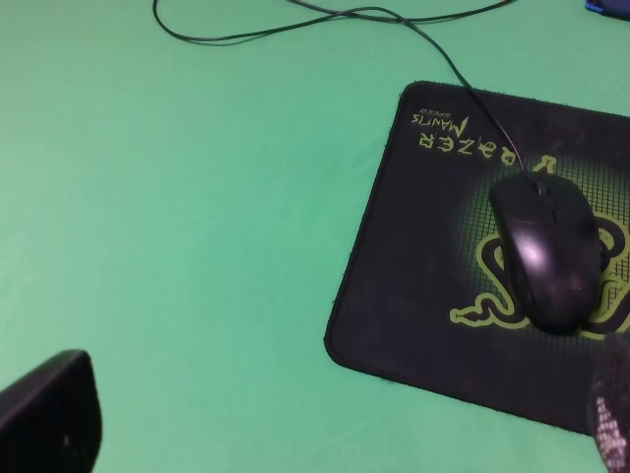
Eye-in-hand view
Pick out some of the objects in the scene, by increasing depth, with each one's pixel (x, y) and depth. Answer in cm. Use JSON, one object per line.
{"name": "black computer mouse", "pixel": [546, 226], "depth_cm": 36.8}
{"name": "black mouse pad", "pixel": [423, 301], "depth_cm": 38.1}

